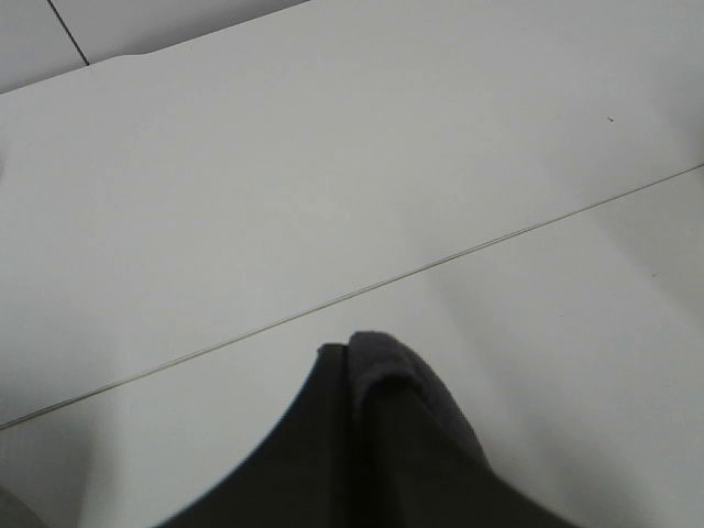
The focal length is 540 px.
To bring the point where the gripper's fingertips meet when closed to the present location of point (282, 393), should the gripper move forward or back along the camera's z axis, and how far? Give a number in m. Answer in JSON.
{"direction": "forward", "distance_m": 0.323}

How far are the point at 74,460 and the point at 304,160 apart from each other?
37.1 cm

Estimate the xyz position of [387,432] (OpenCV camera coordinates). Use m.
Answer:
(0.006, 0.029, 0.082)

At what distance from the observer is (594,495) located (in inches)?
14.03

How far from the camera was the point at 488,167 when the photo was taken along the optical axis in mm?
568

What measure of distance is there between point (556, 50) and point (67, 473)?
2.239ft

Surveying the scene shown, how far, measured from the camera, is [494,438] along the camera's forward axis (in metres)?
0.391

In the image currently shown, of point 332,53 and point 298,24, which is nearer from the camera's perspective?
point 332,53

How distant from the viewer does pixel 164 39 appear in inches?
35.56

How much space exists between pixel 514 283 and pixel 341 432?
1.355 feet

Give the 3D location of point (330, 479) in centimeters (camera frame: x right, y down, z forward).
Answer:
(-0.2, 3.0, 6.9)

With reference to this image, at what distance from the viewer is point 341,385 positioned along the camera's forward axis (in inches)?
3.83

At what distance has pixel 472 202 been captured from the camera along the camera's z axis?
0.540 meters

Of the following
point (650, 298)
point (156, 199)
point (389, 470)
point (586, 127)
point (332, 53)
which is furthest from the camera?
point (332, 53)

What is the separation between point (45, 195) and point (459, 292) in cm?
52.1

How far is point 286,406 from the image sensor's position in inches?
17.17

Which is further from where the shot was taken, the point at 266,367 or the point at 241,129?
the point at 241,129

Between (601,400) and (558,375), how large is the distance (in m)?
0.033

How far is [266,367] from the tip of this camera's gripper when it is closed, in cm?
35.7

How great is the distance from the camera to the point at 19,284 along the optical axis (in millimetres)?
581

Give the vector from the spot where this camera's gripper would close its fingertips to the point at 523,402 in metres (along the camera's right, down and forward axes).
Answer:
(0.128, 0.088, 0.283)

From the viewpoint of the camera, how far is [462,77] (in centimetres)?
67.8

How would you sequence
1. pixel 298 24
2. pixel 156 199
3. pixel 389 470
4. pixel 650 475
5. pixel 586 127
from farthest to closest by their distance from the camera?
1. pixel 298 24
2. pixel 156 199
3. pixel 586 127
4. pixel 650 475
5. pixel 389 470

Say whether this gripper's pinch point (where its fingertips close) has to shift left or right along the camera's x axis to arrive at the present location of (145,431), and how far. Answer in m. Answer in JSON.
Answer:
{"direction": "left", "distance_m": 0.166}

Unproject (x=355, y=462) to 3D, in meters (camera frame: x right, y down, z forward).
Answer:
(0.001, 0.042, 0.104)

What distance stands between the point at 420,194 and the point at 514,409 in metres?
0.240

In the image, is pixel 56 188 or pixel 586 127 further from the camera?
pixel 56 188
